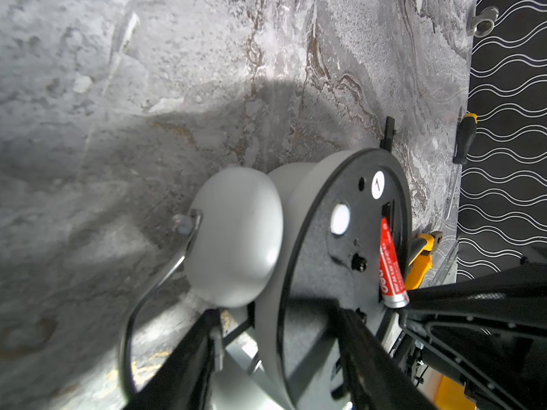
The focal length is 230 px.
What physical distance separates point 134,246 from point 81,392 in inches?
2.04

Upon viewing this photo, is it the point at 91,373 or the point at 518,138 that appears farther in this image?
the point at 518,138

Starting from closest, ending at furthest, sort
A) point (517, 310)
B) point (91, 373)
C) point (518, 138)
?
point (91, 373) < point (517, 310) < point (518, 138)

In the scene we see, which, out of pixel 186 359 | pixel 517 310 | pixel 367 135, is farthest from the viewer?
pixel 367 135

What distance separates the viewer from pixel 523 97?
0.423 m

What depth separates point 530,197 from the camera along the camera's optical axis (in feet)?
1.485

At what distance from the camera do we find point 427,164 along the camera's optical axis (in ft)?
1.054

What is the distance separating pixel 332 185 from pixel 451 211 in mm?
519

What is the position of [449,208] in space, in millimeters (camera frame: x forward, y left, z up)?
(433, -342, -6)

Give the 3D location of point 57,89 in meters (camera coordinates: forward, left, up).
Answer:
(0.072, 0.067, 0.034)

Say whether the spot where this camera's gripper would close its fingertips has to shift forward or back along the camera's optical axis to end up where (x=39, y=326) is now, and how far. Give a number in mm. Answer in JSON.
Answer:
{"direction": "back", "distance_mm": 19}

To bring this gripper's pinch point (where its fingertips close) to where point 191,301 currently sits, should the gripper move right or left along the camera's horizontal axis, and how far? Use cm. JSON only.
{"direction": "left", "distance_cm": 4.2}

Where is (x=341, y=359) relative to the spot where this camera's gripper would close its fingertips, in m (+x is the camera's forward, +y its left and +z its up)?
(0.005, -0.027, -0.017)

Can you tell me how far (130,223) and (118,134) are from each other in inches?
1.23

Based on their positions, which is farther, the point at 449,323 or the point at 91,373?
the point at 449,323

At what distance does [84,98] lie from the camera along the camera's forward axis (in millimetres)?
76

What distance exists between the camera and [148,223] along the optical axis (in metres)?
0.095

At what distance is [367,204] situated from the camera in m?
0.107

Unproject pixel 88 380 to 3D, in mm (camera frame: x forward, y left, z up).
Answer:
(90, 68, -61)

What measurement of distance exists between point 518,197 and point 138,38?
0.683 meters

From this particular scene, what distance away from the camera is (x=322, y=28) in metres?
0.144

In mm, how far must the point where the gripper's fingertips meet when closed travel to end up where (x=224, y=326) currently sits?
39

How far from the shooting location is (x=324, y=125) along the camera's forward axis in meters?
0.159

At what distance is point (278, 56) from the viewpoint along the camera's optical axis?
124 millimetres

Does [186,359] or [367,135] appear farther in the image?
[367,135]

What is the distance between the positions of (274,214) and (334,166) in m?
0.032
